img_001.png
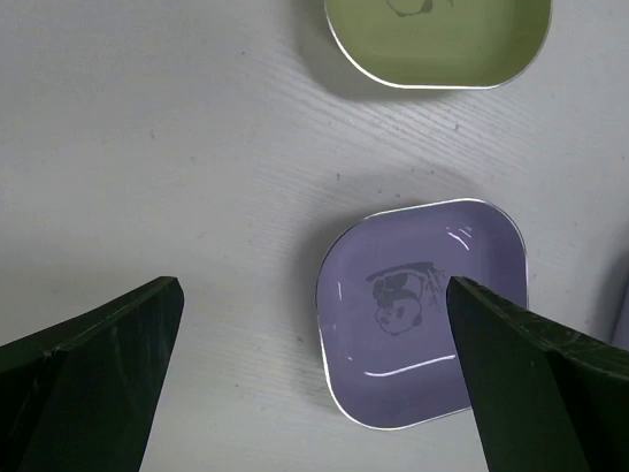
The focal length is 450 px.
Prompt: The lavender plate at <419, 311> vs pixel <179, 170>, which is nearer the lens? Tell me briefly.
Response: Closer: pixel <179, 170>

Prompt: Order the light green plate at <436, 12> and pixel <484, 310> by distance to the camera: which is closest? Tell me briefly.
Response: Going with pixel <484, 310>.

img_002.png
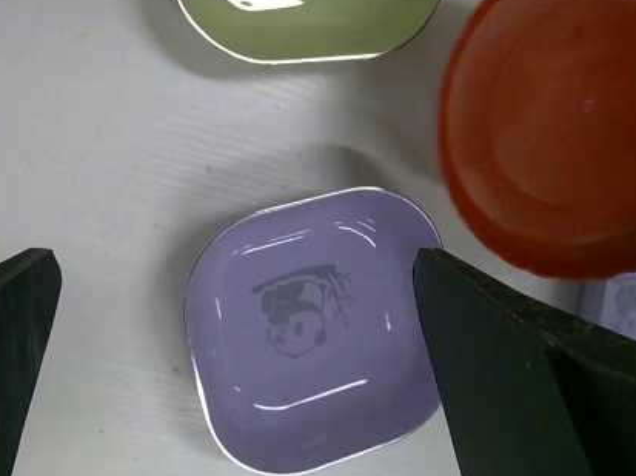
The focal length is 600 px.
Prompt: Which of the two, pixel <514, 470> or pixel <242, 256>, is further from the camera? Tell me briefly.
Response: Probably pixel <242, 256>.

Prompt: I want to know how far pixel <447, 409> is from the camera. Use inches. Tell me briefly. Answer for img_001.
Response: About 11.7 inches.

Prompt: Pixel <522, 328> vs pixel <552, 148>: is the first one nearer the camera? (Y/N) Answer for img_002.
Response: Y

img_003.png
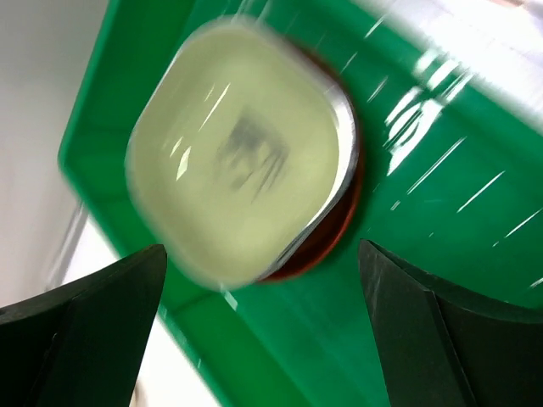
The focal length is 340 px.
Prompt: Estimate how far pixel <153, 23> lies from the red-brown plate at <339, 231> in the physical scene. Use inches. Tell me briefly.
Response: Roughly 8.5 inches in a straight line.

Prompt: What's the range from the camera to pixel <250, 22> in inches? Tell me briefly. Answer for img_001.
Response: 10.2 inches or so.

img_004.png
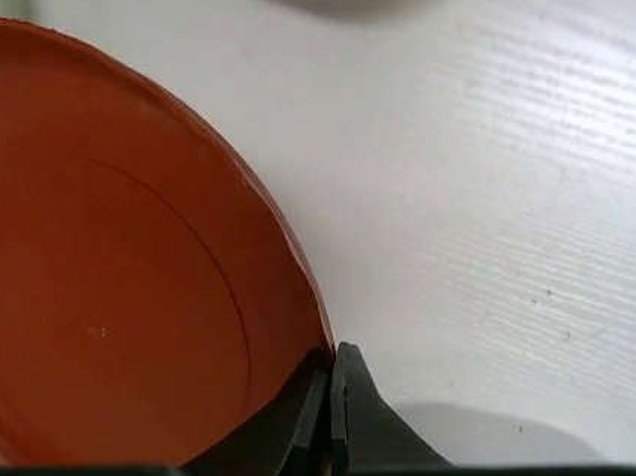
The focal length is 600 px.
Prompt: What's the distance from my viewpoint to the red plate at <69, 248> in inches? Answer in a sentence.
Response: That's 6.7 inches.

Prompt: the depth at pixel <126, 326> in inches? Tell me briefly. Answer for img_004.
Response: Looks like 6.8 inches.

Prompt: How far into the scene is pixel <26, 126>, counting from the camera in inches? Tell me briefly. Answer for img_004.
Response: Approximately 6.4 inches.

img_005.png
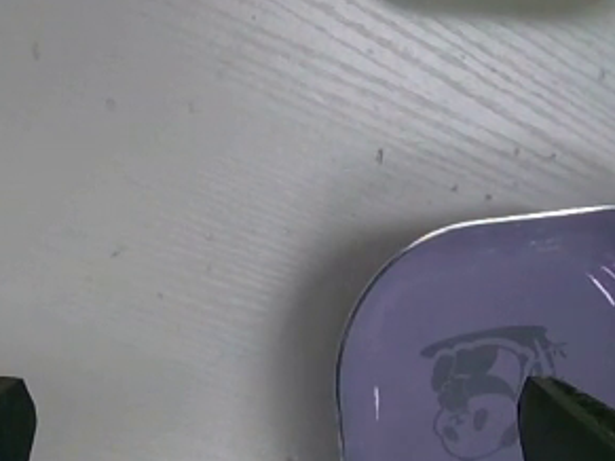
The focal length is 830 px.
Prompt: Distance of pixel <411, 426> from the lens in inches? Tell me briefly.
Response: Close to 11.4 inches.

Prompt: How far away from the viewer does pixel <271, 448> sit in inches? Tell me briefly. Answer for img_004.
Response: 3.2 inches from the camera.

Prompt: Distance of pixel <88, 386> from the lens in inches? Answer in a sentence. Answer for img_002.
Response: It's 12.1 inches away.

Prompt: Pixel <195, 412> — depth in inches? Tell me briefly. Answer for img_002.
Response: Around 13.1 inches.

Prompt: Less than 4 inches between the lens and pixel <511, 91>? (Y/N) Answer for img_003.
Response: N

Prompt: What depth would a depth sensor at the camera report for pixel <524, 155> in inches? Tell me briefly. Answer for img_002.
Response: Approximately 12.2 inches.

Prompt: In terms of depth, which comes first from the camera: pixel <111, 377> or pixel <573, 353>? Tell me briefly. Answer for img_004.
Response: Pixel <111, 377>.

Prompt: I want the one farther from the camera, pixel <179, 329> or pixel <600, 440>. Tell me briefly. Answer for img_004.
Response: pixel <600, 440>

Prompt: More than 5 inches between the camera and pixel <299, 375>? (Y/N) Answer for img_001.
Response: Y

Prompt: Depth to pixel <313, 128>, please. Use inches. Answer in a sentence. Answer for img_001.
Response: It's roughly 10.9 inches from the lens.

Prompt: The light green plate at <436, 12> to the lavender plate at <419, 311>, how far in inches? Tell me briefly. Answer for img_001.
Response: Straight line: 7.7 inches.

